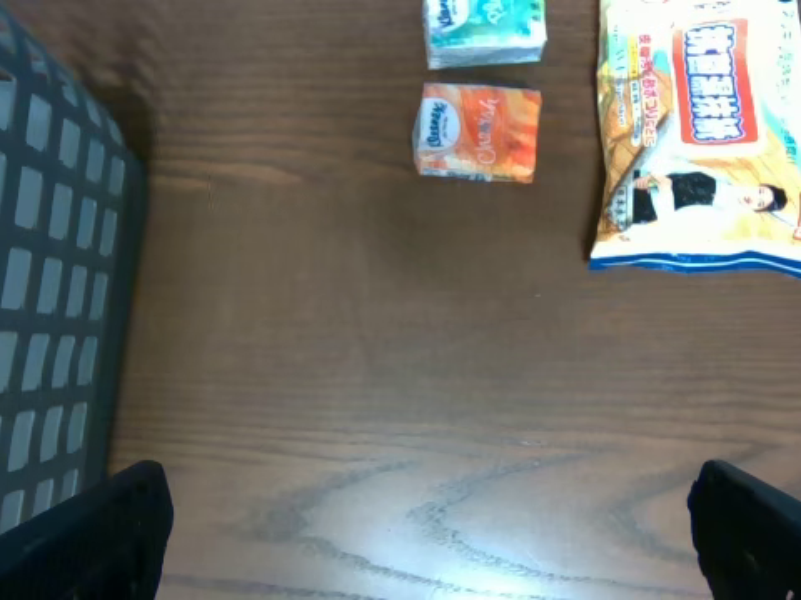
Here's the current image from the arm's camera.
Q1. If this photo were printed on thin paper and viewed from the back against a light, which side would the red label at (x=718, y=122) be on, left or right?
A: left
B: right
A1. A: left

Q2. If the picture were gradually cropped from its left side, which of the small orange packet at (x=478, y=119) or the red label at (x=718, y=122) would survive longer?
A: the small orange packet
B: the red label
A2. B: the red label

